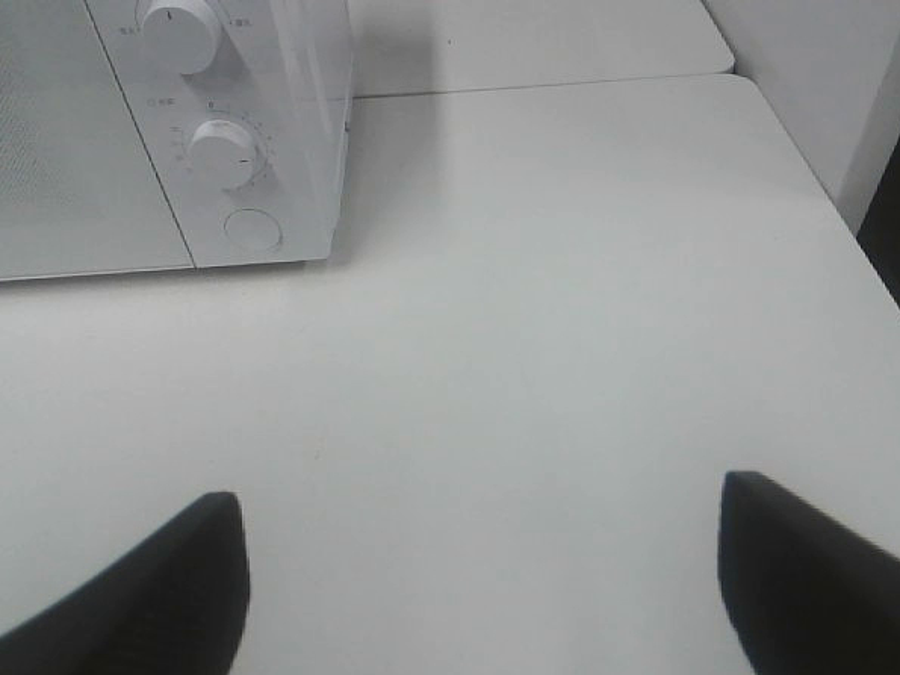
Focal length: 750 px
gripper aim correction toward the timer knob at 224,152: Left: 13.9 cm, up: 2.1 cm.
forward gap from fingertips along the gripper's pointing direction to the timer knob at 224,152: 35.4 cm.
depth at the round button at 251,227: 49.6 cm.
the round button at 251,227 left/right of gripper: Left.
